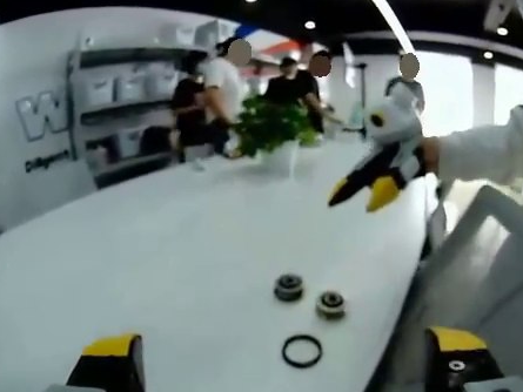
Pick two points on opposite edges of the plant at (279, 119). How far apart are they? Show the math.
Actual span ≈ 27.8 cm
Edge pixels: (235, 129), (306, 114)
Span in the image = √((306 − 235)² + (129 − 114)²) = 73 px
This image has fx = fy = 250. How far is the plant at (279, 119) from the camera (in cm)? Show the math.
Distance from the camera = focal length × actual span ÷ span in the image = 250 × 27.8 ÷ 73 = 95.2 cm
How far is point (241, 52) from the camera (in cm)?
154.1
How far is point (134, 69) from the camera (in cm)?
197.3
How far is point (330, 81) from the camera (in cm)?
490.7
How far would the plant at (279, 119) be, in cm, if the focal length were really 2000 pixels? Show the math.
Distance from the camera = focal length × actual span ÷ span in the image = 2000 × 27.8 ÷ 73 = 761.6 cm
